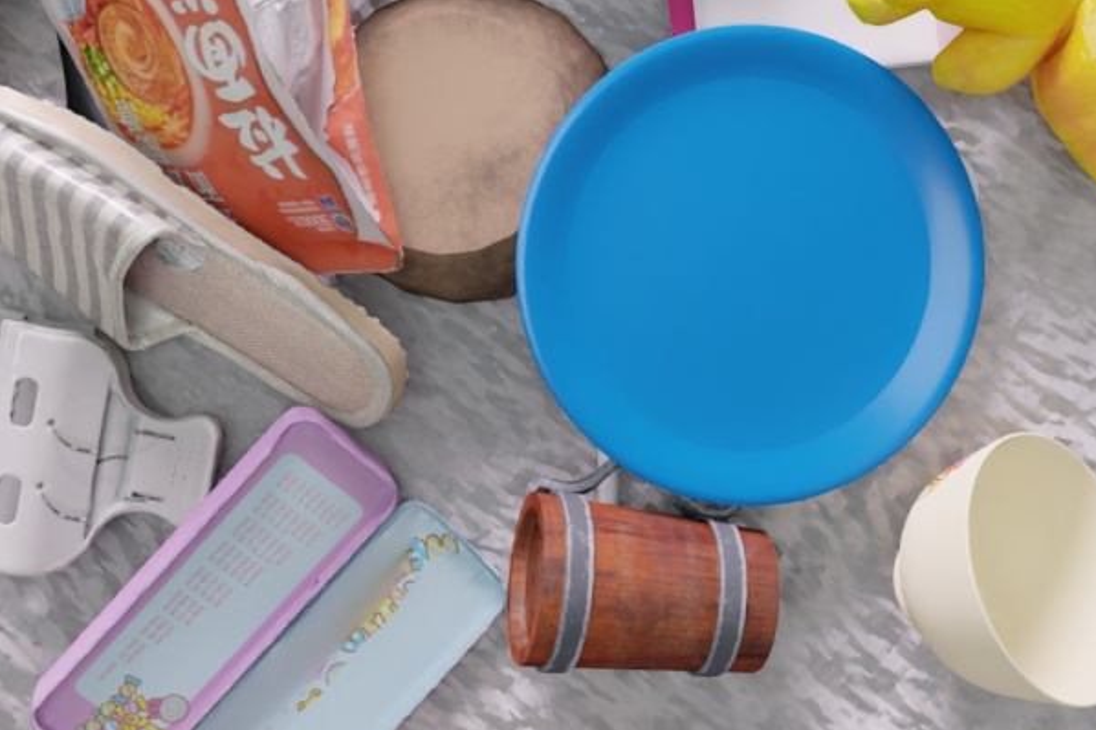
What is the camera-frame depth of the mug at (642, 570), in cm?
79.1
